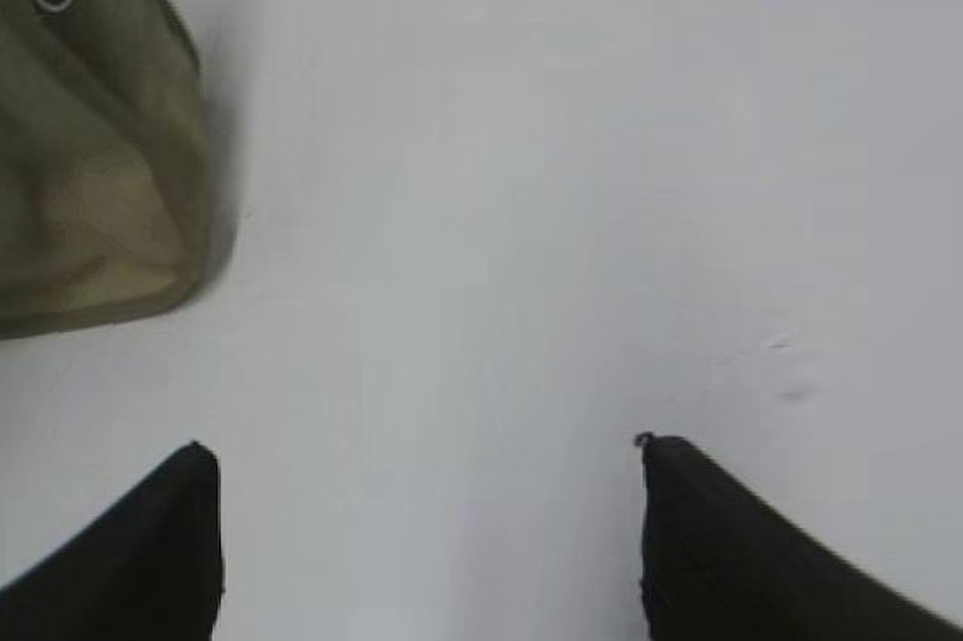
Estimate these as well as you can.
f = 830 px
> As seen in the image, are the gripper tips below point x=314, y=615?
No.
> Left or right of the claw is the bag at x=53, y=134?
The bag at x=53, y=134 is positioned to the gripper's left.
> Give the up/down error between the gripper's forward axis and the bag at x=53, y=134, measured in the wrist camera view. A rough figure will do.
Viewed through the wrist-mounted camera, the bag at x=53, y=134 is displaced vertically from the gripper's boresight by 7 mm up.
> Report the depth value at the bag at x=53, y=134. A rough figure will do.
The camera's distance to the bag at x=53, y=134 comes out to 341 mm.
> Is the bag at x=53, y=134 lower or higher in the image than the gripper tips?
In the image, the bag at x=53, y=134 appears higher than the gripper tips.
